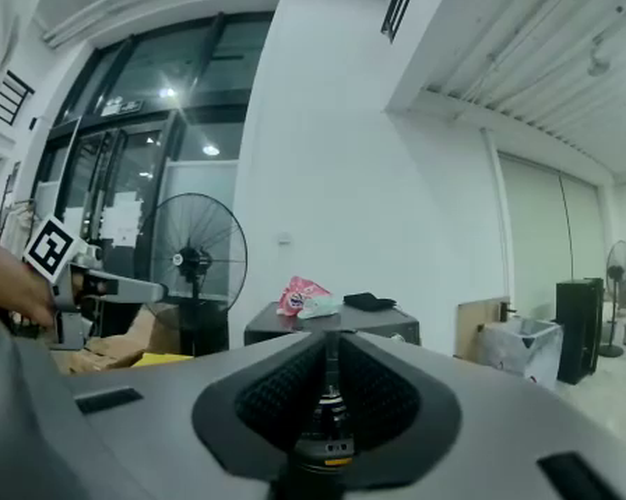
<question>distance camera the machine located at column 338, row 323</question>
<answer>0.76 m.</answer>
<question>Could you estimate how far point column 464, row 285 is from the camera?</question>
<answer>Somewhere near 1.54 m.</answer>
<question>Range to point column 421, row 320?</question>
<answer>That's 1.50 m.</answer>
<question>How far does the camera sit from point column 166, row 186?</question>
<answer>1.91 m or so.</answer>
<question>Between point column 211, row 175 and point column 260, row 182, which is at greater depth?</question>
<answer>Point column 211, row 175 is further.</answer>
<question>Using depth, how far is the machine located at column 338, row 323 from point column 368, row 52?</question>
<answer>Around 2.55 m, point to point.</answer>
